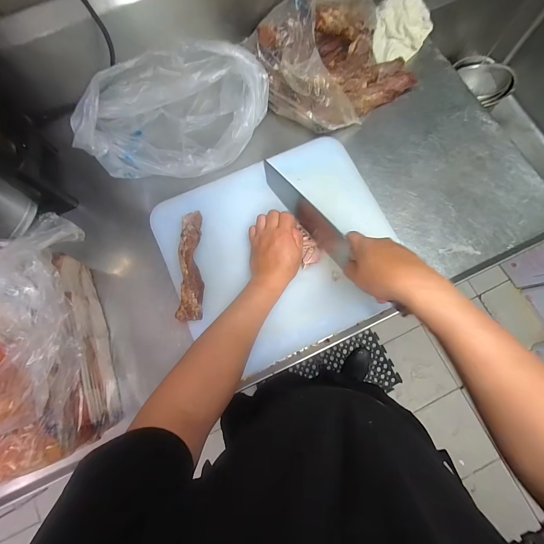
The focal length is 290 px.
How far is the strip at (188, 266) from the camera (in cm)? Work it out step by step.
Endpoints: (193, 211), (188, 322)
Actual span ≈ 18.4 cm
Span in pixels = sqrt((193 - 188)^2 + (322 - 211)^2) = 111 px
Depth = focal length * actual span / span in pixels = 290 * 18.4 / 111 = 48.1 cm
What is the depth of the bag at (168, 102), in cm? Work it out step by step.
Endpoints: (71, 115), (266, 114)
Actual span ≈ 36.1 cm
Span in pixels = sqrt((266 - 71)^2 + (115 - 114)^2) = 195 px
Depth = focal length * actual span / span in pixels = 290 * 36.1 / 195 = 53.7 cm
